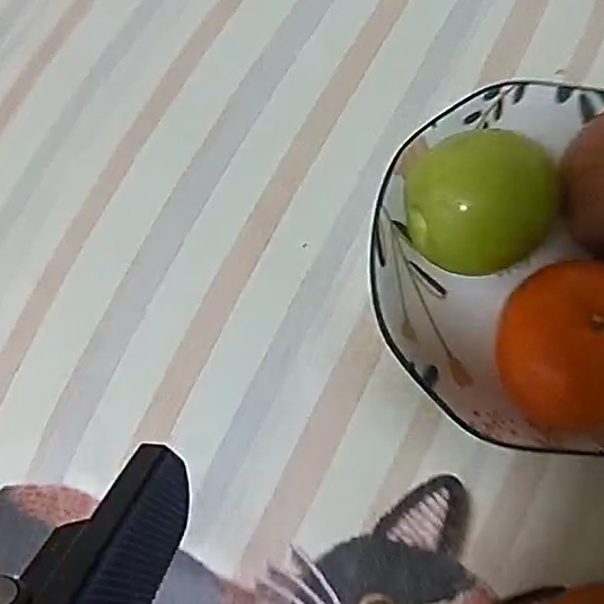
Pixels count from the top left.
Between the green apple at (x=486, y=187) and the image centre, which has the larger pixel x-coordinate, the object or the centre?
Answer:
the object
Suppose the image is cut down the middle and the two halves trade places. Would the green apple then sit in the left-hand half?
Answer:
yes
